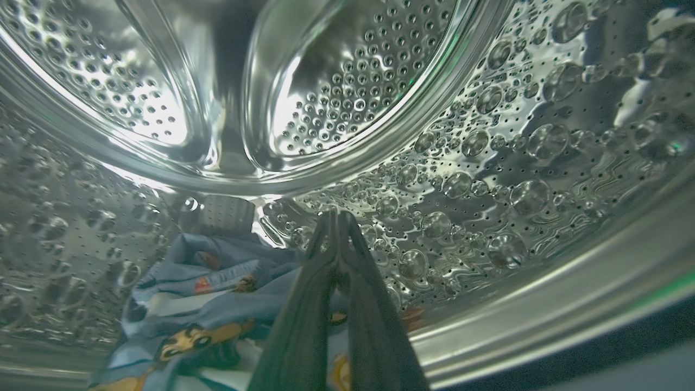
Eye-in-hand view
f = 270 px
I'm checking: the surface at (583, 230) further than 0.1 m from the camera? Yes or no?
yes

